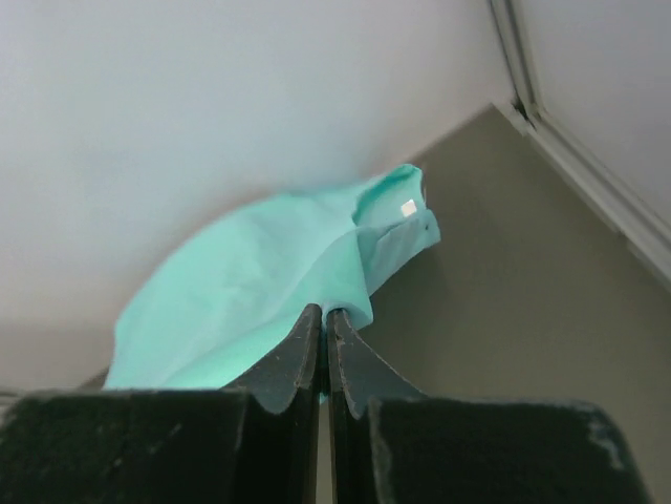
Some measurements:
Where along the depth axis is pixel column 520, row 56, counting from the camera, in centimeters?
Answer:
Roughly 58.3 cm
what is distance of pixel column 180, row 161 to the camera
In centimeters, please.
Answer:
Roughly 58.9 cm
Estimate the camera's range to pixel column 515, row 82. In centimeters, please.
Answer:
Roughly 63.2 cm
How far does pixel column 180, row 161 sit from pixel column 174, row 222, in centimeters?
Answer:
Roughly 12.5 cm
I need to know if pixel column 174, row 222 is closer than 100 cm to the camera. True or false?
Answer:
True
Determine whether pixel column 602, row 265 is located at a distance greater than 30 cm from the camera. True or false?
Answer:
True
